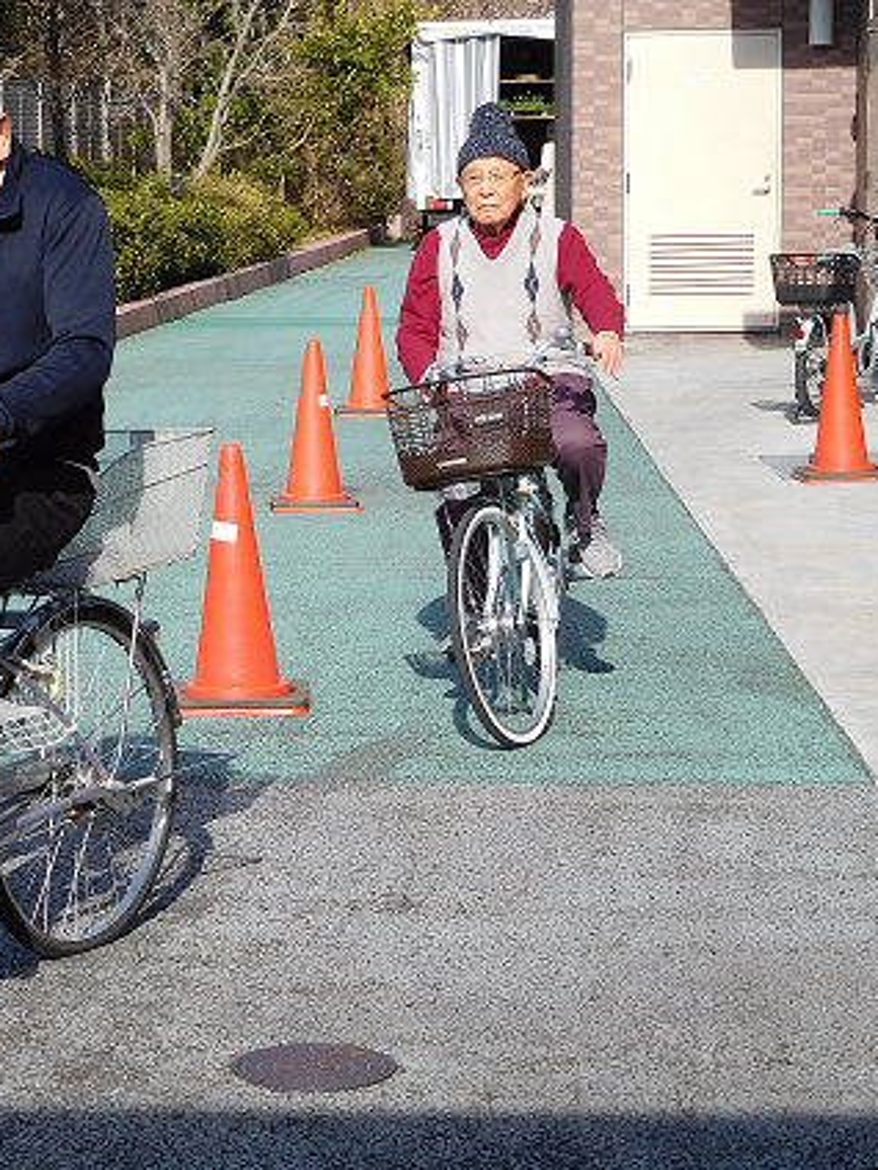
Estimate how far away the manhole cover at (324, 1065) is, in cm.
452.3
